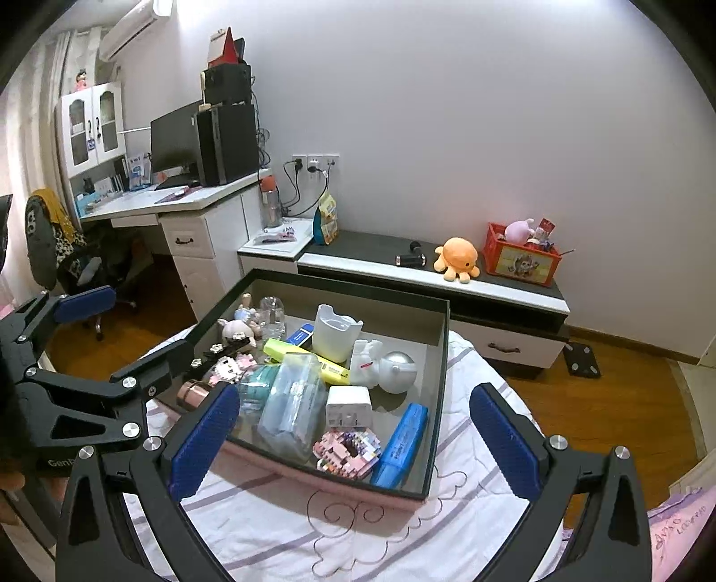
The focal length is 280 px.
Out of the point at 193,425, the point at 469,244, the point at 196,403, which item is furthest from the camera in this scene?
the point at 469,244

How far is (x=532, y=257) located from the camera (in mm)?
949

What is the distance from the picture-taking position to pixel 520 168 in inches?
36.32

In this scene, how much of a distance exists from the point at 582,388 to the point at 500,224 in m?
0.945

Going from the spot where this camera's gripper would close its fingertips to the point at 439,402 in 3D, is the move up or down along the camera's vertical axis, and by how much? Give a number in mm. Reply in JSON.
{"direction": "down", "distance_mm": 46}

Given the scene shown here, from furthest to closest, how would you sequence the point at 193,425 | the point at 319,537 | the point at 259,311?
the point at 259,311, the point at 319,537, the point at 193,425

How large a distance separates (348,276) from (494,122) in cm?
91.3

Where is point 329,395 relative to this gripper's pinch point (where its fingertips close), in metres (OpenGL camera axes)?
(-0.021, -0.042, -0.108)

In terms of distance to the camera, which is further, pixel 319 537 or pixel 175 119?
pixel 175 119

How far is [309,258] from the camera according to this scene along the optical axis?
1.127m

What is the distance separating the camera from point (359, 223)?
4.327 ft

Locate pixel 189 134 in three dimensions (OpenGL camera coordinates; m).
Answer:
(-0.854, 0.905, -1.052)

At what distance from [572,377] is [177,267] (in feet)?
6.707

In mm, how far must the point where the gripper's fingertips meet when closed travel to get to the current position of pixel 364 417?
109

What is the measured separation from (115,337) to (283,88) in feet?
5.718

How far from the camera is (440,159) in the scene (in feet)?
3.351

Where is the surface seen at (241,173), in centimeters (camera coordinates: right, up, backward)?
(-50.6, 61.2, -108.9)

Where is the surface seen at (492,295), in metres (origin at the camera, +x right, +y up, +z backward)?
(0.520, 0.045, -0.935)

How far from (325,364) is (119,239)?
1980 millimetres

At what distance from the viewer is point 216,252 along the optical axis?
1015 mm

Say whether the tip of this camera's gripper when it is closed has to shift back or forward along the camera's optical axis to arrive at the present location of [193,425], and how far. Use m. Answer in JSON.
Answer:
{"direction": "back", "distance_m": 0.052}

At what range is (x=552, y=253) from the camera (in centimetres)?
93.5

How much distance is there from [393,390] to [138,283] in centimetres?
234.6

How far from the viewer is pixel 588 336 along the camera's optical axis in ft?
4.061

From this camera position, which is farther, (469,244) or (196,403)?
(469,244)

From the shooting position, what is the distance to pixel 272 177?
1180 millimetres

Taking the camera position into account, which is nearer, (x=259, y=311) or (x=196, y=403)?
(x=196, y=403)
